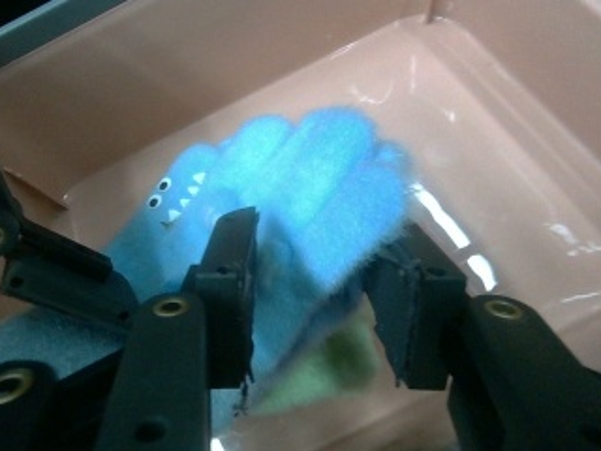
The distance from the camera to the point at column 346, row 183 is 86 mm.
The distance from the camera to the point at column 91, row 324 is 88 mm.
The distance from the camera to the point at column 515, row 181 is 186 mm.
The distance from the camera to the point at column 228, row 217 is 96 mm.
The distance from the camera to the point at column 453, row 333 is 73 mm.
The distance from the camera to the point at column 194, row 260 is 101 mm.
